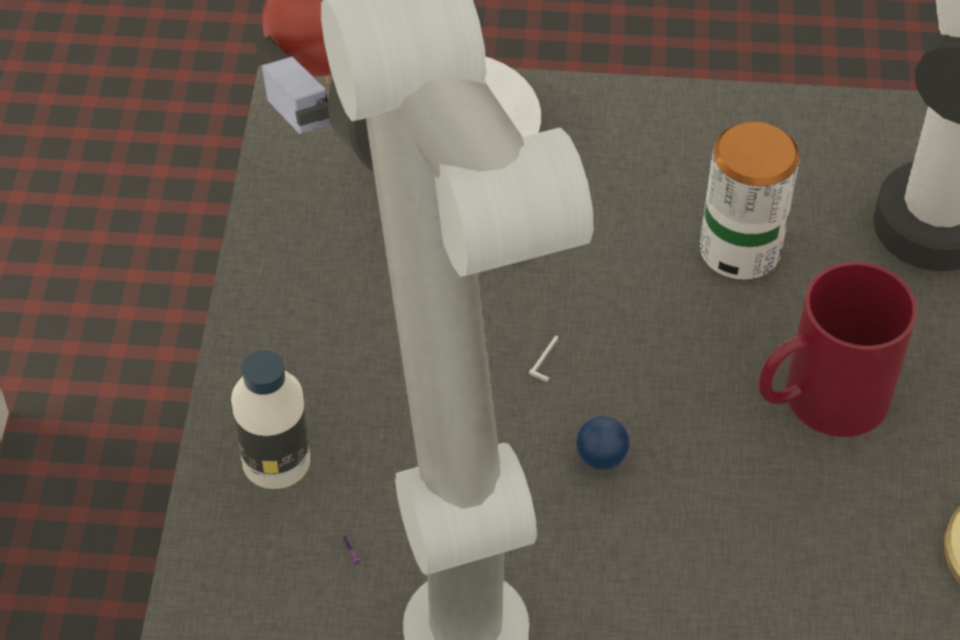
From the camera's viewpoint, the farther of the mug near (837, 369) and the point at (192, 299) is the point at (192, 299).
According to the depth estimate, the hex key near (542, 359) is 1.52 meters from the camera.
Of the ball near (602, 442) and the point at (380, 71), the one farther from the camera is the ball near (602, 442).
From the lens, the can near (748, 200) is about 1.49 meters away.
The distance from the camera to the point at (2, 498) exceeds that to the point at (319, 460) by 0.70 meters.
